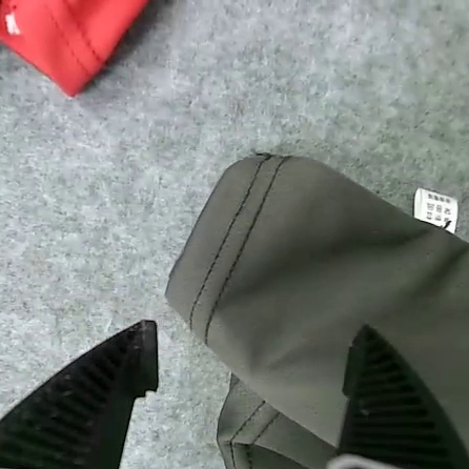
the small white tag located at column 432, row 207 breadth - 1.0 centimeters
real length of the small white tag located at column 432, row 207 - 1.5 centimeters
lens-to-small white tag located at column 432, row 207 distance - 16.6 centimeters
